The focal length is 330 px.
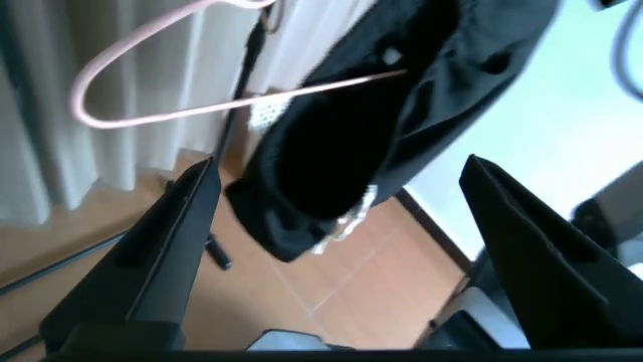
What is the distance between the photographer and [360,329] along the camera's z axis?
120.8cm

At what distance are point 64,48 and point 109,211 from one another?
1.958 feet

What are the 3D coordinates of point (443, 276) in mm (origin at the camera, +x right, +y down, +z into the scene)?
(589, 447, 1547)

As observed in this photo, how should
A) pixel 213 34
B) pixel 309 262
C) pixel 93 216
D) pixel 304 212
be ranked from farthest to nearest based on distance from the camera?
pixel 309 262, pixel 93 216, pixel 213 34, pixel 304 212

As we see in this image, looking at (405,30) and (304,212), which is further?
(304,212)

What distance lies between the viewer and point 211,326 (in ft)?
3.32

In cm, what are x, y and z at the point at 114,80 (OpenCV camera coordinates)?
(-47.1, -23.1, 74.4)

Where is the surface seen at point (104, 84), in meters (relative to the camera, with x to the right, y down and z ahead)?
(-0.494, -0.223, 0.748)

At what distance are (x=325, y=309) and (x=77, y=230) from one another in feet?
2.81

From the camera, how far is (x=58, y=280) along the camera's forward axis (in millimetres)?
921

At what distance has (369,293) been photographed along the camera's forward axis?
1.31m

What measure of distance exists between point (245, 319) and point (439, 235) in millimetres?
1030

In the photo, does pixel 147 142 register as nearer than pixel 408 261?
Yes

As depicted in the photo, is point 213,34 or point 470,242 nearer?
point 213,34

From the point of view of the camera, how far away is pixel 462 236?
1581 millimetres

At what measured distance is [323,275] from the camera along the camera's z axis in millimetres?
1272

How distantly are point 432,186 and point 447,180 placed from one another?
0.281 ft

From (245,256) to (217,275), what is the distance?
0.390ft

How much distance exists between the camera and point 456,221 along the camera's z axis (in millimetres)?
1576

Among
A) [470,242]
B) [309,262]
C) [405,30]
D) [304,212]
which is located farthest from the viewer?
[470,242]

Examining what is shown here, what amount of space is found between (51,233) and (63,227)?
1.32 inches

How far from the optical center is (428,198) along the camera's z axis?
1640 millimetres

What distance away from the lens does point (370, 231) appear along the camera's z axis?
1501 mm
